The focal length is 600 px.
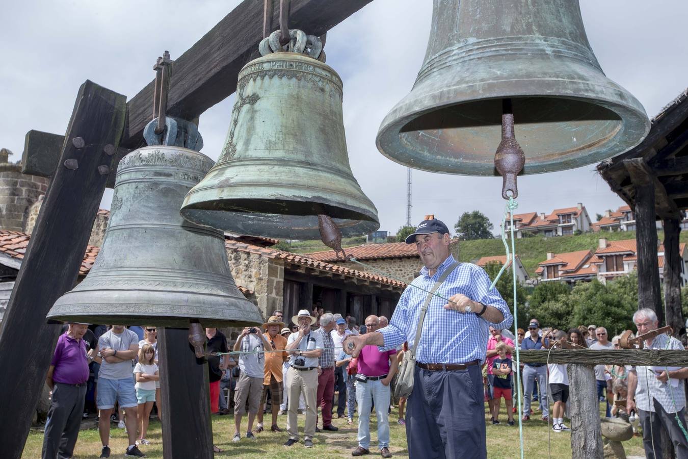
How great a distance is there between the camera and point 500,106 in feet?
7.55

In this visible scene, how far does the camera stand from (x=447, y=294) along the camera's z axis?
3127 mm

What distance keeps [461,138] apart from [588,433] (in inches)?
149

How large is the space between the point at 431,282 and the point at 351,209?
53.0 inches

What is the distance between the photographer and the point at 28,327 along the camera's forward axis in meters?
3.25

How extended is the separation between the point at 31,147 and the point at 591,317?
38.9 meters

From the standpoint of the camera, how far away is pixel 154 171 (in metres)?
2.81

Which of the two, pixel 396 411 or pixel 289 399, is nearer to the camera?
pixel 289 399

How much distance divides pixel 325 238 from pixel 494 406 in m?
9.87

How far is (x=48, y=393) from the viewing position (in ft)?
32.0

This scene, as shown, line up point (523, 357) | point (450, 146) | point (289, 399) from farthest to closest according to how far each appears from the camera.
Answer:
point (289, 399)
point (523, 357)
point (450, 146)

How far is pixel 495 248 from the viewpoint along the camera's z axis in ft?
258

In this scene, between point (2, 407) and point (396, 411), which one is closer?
point (2, 407)

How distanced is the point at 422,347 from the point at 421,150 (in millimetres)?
1309

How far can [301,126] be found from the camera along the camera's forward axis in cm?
232

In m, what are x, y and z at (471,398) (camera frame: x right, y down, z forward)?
(0.62, 0.82, 2.93)

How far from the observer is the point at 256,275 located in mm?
13586

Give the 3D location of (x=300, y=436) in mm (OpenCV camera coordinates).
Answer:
(-638, 3025, 8844)

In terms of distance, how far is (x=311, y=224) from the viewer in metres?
2.67

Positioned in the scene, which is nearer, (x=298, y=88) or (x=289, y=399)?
(x=298, y=88)

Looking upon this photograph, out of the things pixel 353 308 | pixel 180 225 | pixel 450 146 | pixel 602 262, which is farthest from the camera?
pixel 602 262

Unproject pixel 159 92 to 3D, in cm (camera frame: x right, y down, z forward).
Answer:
(-95, -70, 311)

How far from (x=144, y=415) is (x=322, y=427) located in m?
2.96
